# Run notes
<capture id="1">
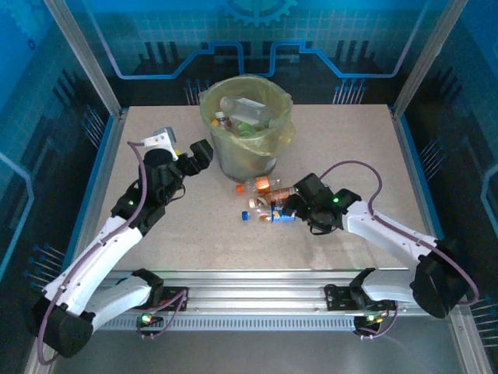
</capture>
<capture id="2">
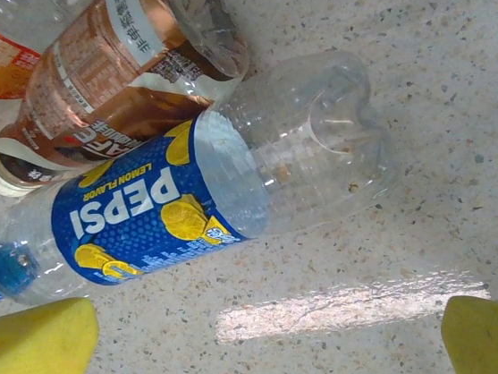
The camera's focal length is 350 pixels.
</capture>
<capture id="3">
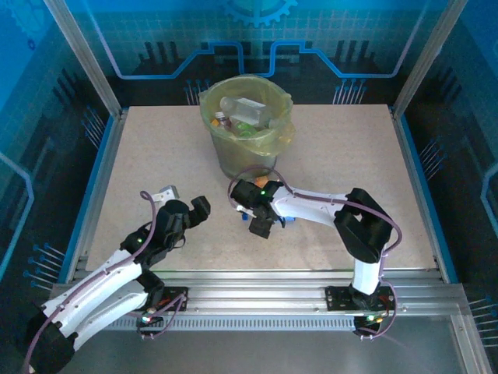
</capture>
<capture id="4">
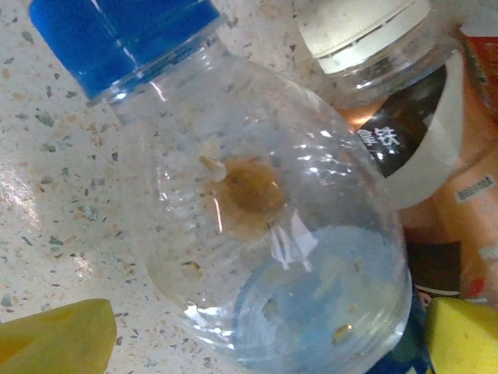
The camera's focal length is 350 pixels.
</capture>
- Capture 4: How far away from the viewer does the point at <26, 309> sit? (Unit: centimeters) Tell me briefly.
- I'd estimate 11.4 cm.
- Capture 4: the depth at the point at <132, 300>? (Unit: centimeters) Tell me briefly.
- Estimated at 12.4 cm.
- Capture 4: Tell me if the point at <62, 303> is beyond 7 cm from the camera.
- Yes.
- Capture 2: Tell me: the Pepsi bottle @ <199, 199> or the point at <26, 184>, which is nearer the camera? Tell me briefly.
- The Pepsi bottle @ <199, 199>, it seems.
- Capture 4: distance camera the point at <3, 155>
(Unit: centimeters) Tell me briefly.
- About 9.7 cm from the camera.
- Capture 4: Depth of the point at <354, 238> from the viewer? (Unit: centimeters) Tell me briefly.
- I'd estimate 7.9 cm.
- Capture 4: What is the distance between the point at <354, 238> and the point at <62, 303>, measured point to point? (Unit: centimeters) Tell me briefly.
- Close to 9.7 cm.
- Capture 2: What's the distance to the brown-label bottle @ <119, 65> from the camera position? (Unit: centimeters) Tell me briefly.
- Estimated at 12.7 cm.
